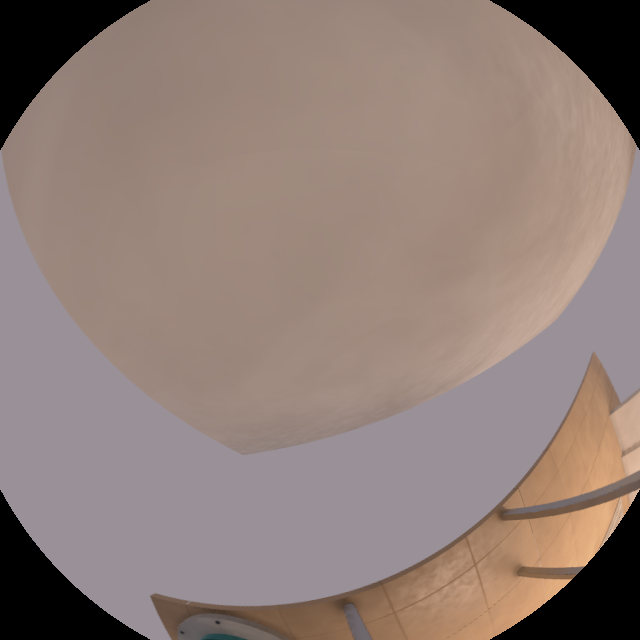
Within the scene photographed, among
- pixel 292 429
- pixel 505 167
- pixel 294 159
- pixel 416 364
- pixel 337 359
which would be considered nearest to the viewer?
pixel 294 159

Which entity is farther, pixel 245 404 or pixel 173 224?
pixel 245 404

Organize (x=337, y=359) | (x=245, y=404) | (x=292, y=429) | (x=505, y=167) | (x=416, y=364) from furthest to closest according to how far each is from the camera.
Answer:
1. (x=292, y=429)
2. (x=416, y=364)
3. (x=245, y=404)
4. (x=337, y=359)
5. (x=505, y=167)

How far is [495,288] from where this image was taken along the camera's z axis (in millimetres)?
337

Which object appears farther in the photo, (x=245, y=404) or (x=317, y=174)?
(x=245, y=404)

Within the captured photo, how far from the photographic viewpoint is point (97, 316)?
5.70 inches

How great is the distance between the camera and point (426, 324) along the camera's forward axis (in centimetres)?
34.2

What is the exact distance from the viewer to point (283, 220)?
154mm

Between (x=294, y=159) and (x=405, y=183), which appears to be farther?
(x=405, y=183)

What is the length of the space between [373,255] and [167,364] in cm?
27.9

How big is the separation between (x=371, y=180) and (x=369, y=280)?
0.108m

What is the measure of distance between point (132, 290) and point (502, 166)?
1.355ft

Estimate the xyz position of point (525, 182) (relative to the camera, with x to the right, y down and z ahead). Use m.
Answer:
(0.287, -0.192, 0.162)

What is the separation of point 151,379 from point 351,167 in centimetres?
35.2

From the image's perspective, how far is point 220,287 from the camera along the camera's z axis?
18.0 cm

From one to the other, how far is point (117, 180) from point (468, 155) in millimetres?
297

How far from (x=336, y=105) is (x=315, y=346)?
0.265m

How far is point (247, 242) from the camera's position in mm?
158

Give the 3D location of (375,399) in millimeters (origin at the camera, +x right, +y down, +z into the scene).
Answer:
(158, 226, 580)

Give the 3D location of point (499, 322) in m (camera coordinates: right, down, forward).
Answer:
(0.537, 0.007, 0.499)

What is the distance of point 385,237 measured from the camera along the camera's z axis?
0.627ft

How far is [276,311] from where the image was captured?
22.3 centimetres

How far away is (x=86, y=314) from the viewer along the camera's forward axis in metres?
0.136
